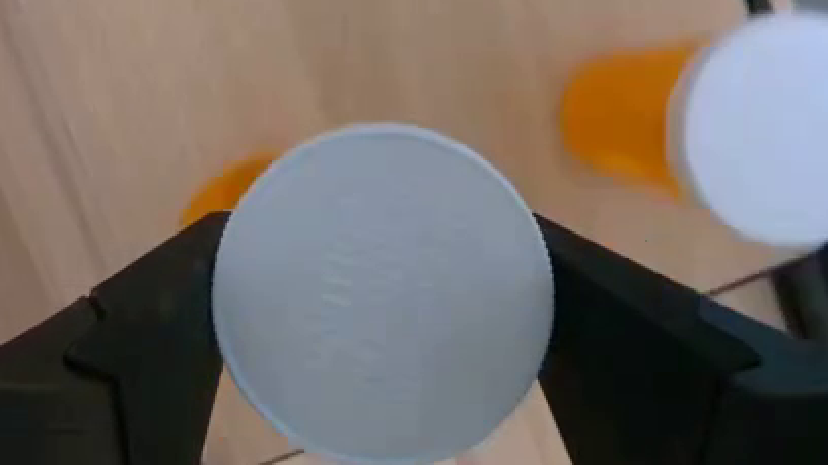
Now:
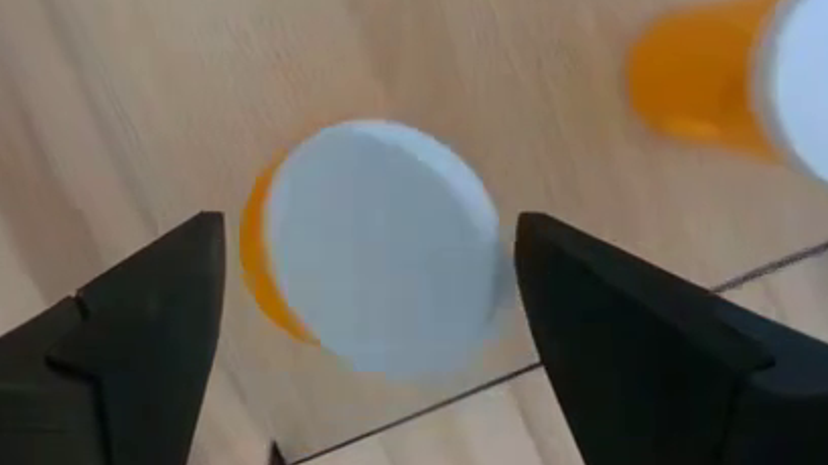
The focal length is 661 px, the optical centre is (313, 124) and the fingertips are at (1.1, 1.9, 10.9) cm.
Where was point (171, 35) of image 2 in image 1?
[119, 48]
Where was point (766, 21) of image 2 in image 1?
[681, 74]
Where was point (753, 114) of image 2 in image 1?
[670, 164]
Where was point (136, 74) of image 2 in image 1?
[81, 84]
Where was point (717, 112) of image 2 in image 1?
[645, 155]
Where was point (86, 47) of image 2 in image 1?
[34, 54]
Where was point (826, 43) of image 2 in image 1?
[733, 100]
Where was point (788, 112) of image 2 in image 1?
[698, 165]
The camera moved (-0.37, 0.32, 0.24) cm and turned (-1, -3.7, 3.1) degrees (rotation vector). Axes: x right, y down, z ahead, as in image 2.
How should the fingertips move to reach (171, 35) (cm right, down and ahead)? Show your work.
In image 1: (119, 48)
Lens distortion: small
Without the rotation = (119, 48) rotated by (1, 3.7, -3.1) degrees = (160, 47)
Disparity in y = 47 - 35 = 12 px
Pixels from centre = 47 - 124 = -77 px
Depth = (focal length * move down - pixels from centre * move ahead) / disparity = (661 * 0.32 - (-77) * 0.24) / 12 = (211.52 - (-18.48)) / 12 = 230 / 12 = 19.2 cm
Right of the camera = (x - centre x) * depth / focal length = (171 - 313) * 19.2 / 661 = -4.1 cm
Down from the camera = (y - centre y) * depth / focal length = (35 - 124) * 19.2 / 661 = -2.6 cm
Offset = (right, down, depth) - fingertips = (-4.1, -2.6, 19.2) - (1.1, 1.9, 10.9) = (-5.2, -4.5, 8.3) cm
If I closed now, would that point be between the fingertips? no
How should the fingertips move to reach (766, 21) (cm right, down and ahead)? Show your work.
In image 1: (681, 74)
Lens distortion: small
Without the rotation = (681, 74) rotated by (1, 3.7, -3.1) degrees = (736, 38)
Disparity in x = 736 - 766 = -30 px
Pixels from centre = 736 - 313 = 423 px
Depth = (focal length * move right - pixels from centre * move ahead) / disparity = (661 * (-0.37) - 423 * 0.24) / (-30) = (-244.57 - 101.52) / (-30) = -346.09 / (-30) = 11.5 cm
Right of the camera = (x - centre x) * depth / focal length = (766 - 313) * 11.5 / 661 = 7.9 cm
Down from the camera = (y - centre y) * depth / focal length = (21 - 124) * 11.5 / 661 = -1.8 cm
Offset = (right, down, depth) - fingertips = (7.9, -1.8, 11.5) - (1.1, 1.9, 10.9) = (6.8, -3.7, 0.6) cm
If I closed now, would that point be between the fingertips? no
